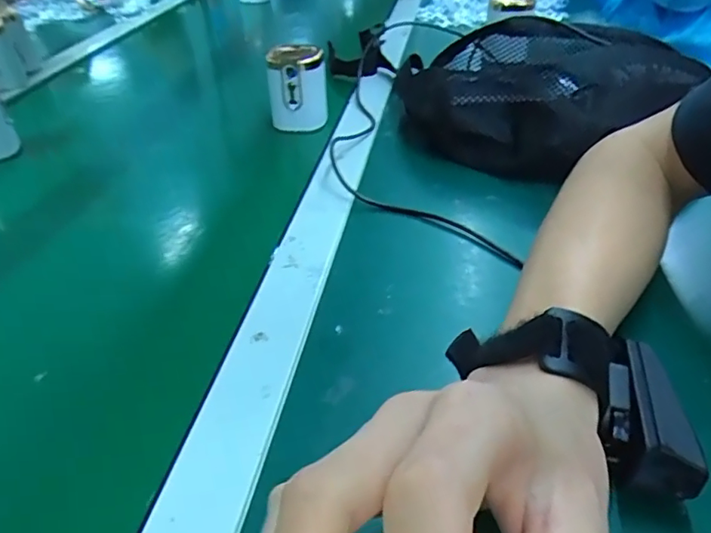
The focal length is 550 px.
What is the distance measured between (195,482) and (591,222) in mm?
246

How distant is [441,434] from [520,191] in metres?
0.342

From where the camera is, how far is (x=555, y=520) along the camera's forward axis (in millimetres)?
154

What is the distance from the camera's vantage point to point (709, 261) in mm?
362

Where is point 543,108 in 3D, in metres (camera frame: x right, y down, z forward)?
(0.162, -0.136, 0.470)

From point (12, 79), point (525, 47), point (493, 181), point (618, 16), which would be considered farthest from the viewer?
point (618, 16)

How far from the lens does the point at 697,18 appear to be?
0.825 metres

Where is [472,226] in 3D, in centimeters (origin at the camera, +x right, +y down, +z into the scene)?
(9.6, -3.3, 44.5)

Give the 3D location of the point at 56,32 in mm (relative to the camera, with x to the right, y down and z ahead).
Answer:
(-520, -409, 951)

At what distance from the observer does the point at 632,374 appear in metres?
0.251

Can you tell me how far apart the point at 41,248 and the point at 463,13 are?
705mm

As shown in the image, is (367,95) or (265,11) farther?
(265,11)

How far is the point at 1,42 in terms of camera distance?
2.075 feet

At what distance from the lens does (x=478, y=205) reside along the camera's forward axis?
1.472 feet

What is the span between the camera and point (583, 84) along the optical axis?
467 millimetres

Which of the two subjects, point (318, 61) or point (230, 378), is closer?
point (230, 378)

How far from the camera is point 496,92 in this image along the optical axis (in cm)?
47.5

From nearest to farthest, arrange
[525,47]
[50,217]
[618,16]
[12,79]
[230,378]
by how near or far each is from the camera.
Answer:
[230,378] < [525,47] < [50,217] < [12,79] < [618,16]

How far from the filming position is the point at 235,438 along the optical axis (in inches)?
10.62

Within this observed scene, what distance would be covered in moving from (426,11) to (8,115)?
0.643m

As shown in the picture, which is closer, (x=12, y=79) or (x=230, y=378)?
(x=230, y=378)

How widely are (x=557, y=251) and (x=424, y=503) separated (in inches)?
8.62

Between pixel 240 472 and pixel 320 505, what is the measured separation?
13.5 centimetres
